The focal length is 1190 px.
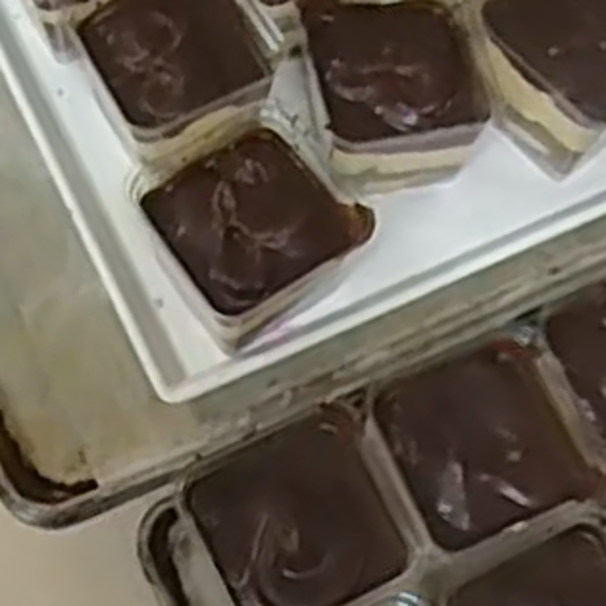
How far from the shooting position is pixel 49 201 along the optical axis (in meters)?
0.628

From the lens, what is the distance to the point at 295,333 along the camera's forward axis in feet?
2.001

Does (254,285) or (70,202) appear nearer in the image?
(254,285)

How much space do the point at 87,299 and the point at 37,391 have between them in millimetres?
54

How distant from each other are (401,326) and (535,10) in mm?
176

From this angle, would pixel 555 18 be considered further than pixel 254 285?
Yes

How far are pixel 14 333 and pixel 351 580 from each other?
0.709ft

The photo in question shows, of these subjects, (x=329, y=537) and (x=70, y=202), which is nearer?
(x=329, y=537)

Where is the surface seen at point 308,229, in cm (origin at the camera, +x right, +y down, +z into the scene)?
(0.3, -3.5, 56.6)

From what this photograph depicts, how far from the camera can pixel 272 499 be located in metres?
0.538

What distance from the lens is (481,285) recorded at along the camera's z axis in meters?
0.634

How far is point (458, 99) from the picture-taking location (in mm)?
604

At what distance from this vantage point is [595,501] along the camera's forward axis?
55.0cm

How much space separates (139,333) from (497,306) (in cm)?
18.8

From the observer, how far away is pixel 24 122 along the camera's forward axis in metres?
0.645

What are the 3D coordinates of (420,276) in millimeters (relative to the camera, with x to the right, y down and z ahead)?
(62, -14, 634)

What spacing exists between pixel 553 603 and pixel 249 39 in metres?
0.310

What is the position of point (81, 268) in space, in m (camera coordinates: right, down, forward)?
(-0.116, -0.018, 0.621)

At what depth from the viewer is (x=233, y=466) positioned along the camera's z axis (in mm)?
539

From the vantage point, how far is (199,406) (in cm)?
59.3

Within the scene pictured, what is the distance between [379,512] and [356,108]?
0.665 ft
